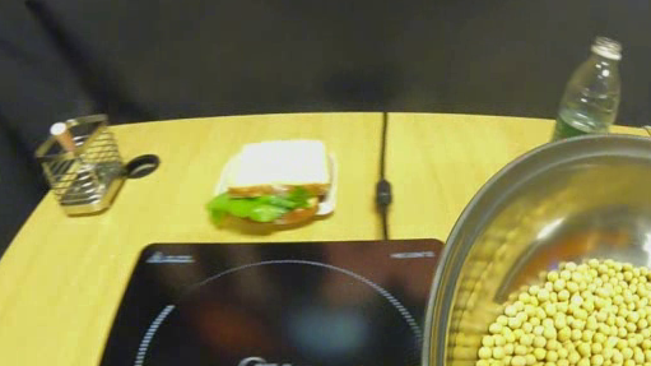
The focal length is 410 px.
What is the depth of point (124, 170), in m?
0.472
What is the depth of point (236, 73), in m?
0.581
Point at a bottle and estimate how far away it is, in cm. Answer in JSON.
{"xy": [590, 101], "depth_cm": 39.4}
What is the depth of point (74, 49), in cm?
47.8
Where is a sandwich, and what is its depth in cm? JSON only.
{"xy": [278, 174], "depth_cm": 43.5}
